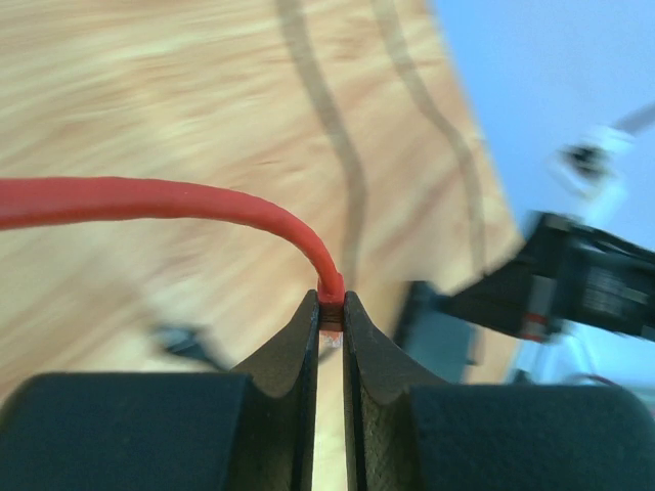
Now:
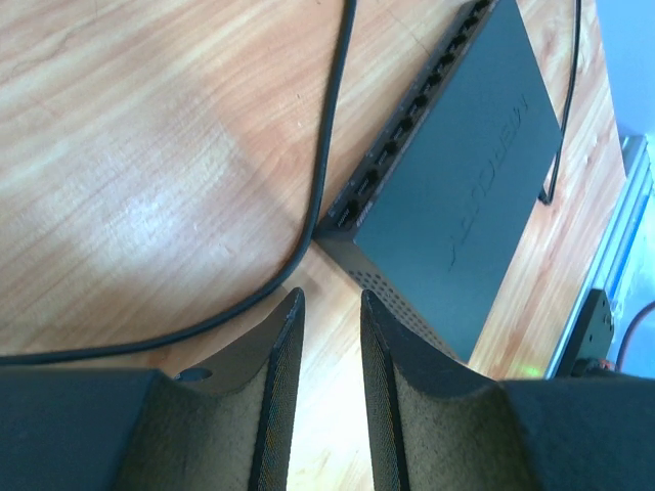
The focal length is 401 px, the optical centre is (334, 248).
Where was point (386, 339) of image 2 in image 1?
on the gripper
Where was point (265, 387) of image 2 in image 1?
on the gripper
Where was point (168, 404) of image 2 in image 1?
on the gripper
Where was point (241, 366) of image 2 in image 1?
on the gripper
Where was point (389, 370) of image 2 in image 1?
on the gripper
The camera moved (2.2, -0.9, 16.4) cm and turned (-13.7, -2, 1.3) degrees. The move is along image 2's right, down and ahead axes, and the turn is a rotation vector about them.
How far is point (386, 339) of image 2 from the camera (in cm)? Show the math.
Match in image 1: it moves with the camera, so can't triangulate
Estimated depth ≈ 9.7 cm
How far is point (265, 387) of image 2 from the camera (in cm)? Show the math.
Match in image 1: it moves with the camera, so can't triangulate
Estimated depth ≈ 7.1 cm
